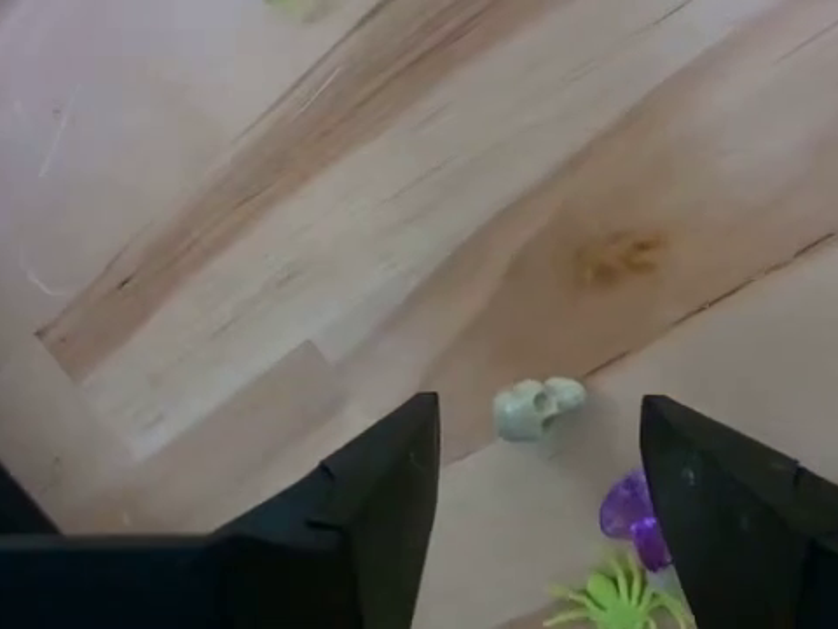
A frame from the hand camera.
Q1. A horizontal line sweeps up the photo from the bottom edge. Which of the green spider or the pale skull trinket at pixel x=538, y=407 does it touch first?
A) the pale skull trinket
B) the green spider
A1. B

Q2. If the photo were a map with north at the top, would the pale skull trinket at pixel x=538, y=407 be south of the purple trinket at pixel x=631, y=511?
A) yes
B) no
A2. B

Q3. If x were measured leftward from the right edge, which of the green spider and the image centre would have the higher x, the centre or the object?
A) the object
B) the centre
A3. B

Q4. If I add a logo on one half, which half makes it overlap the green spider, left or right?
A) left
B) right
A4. B

